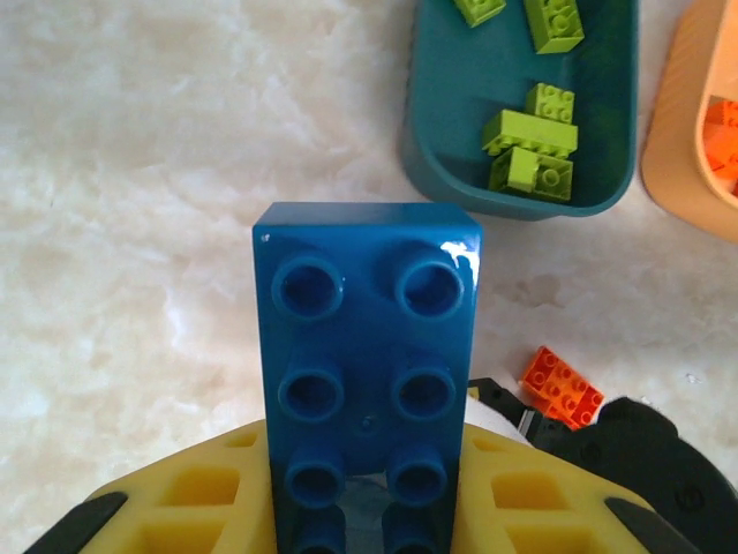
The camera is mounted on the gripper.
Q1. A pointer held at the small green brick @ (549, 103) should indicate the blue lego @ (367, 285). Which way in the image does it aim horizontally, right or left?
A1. left

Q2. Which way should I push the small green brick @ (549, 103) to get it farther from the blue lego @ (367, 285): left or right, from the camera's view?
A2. right

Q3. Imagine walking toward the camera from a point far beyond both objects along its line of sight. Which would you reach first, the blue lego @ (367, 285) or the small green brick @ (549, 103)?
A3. the small green brick

